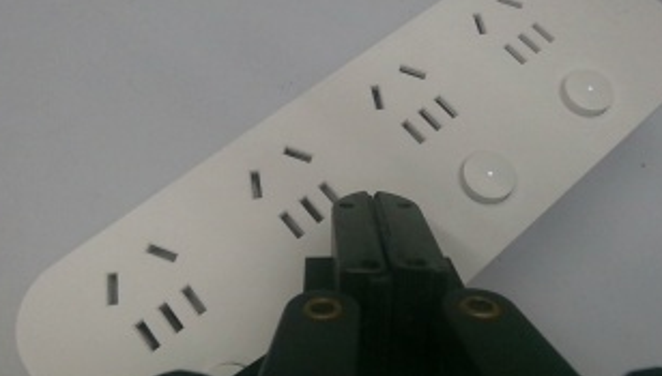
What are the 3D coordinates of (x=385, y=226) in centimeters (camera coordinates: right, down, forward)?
(1.0, 0.7, 8.6)

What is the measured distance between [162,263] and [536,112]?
0.359ft

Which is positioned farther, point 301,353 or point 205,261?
point 205,261

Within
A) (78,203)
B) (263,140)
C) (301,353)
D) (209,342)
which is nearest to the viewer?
(301,353)

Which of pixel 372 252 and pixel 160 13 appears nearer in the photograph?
pixel 372 252

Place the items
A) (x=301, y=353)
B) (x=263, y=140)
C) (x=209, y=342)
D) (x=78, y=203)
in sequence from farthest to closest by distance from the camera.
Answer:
(x=78, y=203) > (x=263, y=140) > (x=209, y=342) > (x=301, y=353)

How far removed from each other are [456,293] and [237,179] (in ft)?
0.220

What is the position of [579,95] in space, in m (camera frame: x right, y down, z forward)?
(0.071, -0.026, 0.136)

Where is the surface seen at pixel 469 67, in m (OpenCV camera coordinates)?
(0.041, -0.035, 0.140)

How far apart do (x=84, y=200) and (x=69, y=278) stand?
47 millimetres

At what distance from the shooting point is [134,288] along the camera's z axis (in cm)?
10.8

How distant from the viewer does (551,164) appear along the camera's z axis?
129 mm

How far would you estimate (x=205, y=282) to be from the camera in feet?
0.360

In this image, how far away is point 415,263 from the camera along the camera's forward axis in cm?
7.5

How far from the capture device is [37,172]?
0.151 metres

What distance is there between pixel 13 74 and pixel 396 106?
0.136 m

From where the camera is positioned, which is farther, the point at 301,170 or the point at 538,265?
the point at 538,265

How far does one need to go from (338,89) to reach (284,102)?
0.125ft

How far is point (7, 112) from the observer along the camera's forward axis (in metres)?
0.158

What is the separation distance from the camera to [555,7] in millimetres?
150

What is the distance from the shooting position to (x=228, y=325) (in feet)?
0.350

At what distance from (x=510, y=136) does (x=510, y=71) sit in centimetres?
2.2

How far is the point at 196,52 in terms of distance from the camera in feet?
0.564
